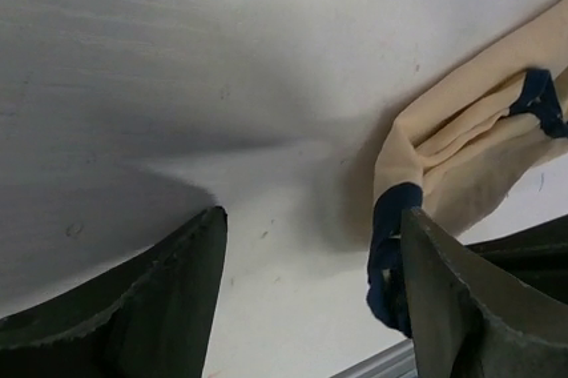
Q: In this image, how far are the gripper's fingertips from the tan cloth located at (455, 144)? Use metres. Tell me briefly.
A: About 0.069 m from the tan cloth.
